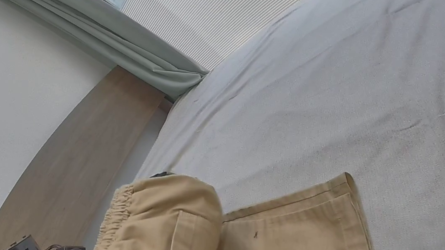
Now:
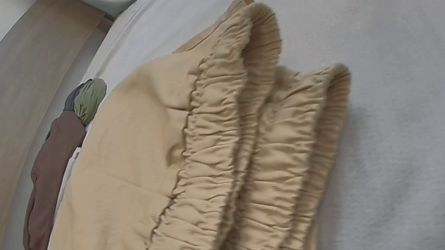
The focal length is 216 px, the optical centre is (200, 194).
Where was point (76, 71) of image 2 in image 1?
[139, 148]
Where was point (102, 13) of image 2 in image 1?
[163, 94]
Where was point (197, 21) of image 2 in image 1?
[293, 170]
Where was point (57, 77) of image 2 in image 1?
[122, 153]
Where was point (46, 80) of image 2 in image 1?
[112, 155]
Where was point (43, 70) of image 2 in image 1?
[109, 145]
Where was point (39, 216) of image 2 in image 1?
out of view
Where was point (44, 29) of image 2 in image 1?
[111, 106]
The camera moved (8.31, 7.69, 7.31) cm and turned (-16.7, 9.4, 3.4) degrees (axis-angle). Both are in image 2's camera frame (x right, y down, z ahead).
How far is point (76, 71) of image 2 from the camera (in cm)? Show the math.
Match in image 1: (139, 148)
Lens distortion: too large to triangulate
Depth by eye ≈ 93.8 cm
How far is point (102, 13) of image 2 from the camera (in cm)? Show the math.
Match in image 1: (163, 94)
Lens distortion: too large to triangulate
Depth by eye ≈ 100.7 cm
